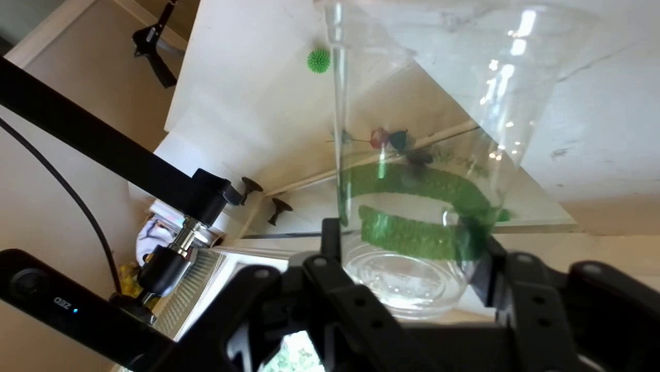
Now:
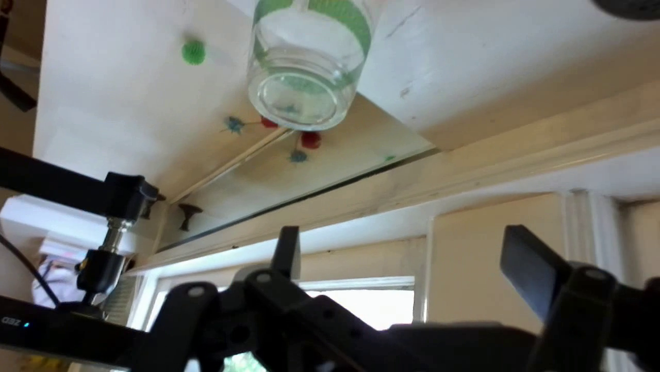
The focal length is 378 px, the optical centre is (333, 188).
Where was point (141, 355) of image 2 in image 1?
on the gripper
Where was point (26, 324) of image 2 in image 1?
[74, 310]
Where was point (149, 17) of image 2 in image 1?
[287, 18]
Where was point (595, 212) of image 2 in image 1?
out of view
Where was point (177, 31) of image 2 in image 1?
[307, 37]
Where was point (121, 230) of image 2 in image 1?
[194, 232]
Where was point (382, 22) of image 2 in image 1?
[556, 60]
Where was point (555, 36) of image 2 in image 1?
out of view
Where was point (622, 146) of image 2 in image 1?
out of view
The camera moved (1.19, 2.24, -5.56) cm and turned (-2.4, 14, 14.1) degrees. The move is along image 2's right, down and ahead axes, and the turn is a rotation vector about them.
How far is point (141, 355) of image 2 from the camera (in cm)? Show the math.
Same point in image 1: it moves with the camera, so can't triangulate
Depth ≈ 8.5 cm
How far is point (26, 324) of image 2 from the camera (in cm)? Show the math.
Same point in image 1: (74, 310)
Lens distortion: small
Without the rotation = (74, 310) rotated by (2.4, -14, -14.1) degrees = (-36, 402)
Shift in y = 402 − 324 = 78 px
Pixels from centre = 402 − 188 = 214 px
Depth = (focal length × move down − pixels from centre × move ahead) / shift = (378 × 2.24 − 214 × (-5.56)) / 78 = (846.72 − (-1189.84)) / 78 = 2036.56 / 78 = 26.1 cm
